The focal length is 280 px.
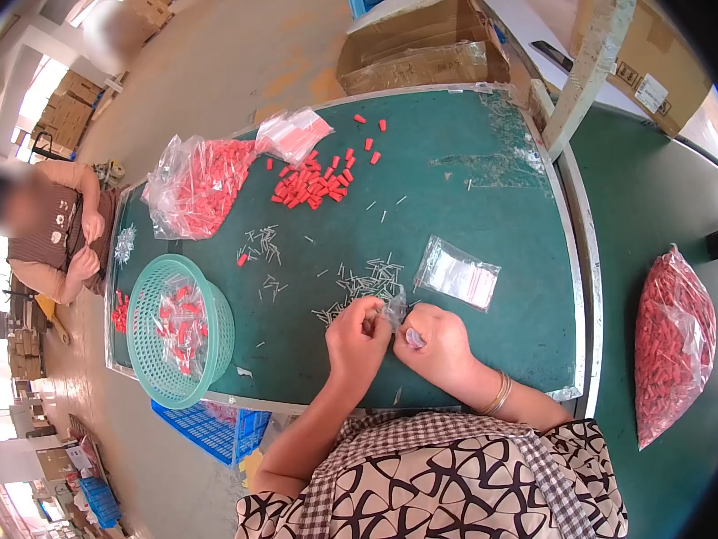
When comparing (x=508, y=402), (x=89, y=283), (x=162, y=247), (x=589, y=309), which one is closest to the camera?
(x=508, y=402)

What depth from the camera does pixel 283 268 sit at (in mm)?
451

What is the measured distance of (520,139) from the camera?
397 mm

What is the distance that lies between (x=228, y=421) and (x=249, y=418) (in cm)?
38.4

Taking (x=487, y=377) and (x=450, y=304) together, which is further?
(x=450, y=304)

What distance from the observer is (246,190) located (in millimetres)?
496

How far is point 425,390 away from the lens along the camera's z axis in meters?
0.37

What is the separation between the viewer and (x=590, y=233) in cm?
33.2

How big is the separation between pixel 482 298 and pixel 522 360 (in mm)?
115

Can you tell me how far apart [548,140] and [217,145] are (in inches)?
25.82

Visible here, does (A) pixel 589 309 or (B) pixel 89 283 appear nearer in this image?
(A) pixel 589 309

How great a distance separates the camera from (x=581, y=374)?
0.30 meters

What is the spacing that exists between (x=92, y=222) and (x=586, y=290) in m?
1.15

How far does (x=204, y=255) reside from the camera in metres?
0.51

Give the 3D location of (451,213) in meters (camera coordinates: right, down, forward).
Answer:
(0.142, -0.086, 0.402)

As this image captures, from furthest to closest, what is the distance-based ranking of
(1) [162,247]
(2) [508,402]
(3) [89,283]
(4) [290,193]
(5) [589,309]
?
(3) [89,283]
(1) [162,247]
(4) [290,193]
(5) [589,309]
(2) [508,402]

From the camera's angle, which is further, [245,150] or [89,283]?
[89,283]

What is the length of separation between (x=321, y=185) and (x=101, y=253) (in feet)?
2.76

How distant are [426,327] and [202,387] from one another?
1.111 feet

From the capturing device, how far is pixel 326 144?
1.553 feet

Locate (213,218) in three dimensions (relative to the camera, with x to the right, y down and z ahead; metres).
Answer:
(-0.286, -0.104, 0.486)

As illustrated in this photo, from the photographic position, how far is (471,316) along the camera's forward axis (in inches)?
14.56

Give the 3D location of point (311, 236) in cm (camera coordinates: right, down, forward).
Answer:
(-7.6, -5.4, 44.5)
